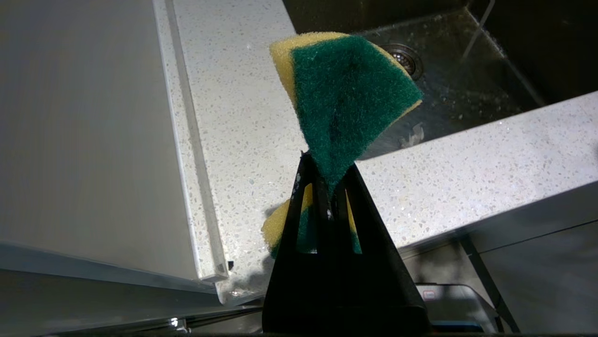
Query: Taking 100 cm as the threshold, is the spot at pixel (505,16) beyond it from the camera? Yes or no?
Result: no
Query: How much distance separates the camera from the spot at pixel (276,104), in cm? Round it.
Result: 37 cm
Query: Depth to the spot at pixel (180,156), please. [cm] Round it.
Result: 30 cm
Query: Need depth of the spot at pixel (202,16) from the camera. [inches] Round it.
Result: 17 in
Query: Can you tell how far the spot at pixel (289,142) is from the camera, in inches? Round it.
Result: 14 in
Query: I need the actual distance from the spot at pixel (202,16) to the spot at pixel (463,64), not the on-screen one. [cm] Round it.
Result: 57 cm
